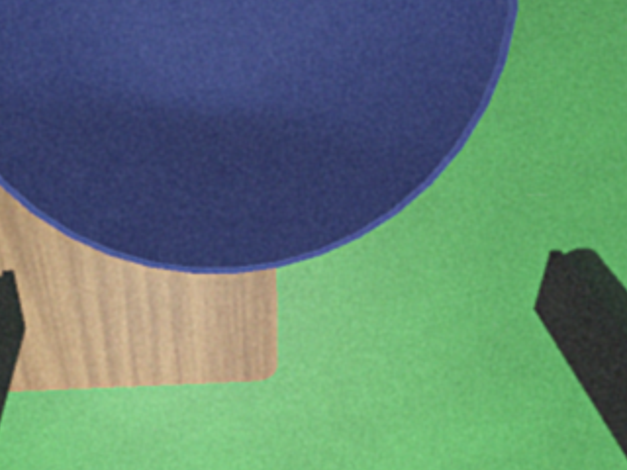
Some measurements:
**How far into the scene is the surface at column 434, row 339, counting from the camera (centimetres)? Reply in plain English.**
From the viewpoint of this photo, the surface at column 434, row 339 is 36.9 centimetres away.

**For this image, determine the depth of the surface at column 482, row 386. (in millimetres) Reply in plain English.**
The range from the camera to the surface at column 482, row 386 is 391 millimetres.

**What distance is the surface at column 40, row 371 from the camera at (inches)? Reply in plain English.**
The range from the camera to the surface at column 40, row 371 is 13.8 inches.

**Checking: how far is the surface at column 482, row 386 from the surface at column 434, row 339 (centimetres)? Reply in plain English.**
The real-world distance between the surface at column 482, row 386 and the surface at column 434, row 339 is approximately 4.4 centimetres.

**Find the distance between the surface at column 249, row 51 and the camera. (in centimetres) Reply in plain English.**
The camera sees the surface at column 249, row 51 at a depth of 26.9 centimetres.

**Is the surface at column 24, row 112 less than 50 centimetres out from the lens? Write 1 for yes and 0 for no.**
1

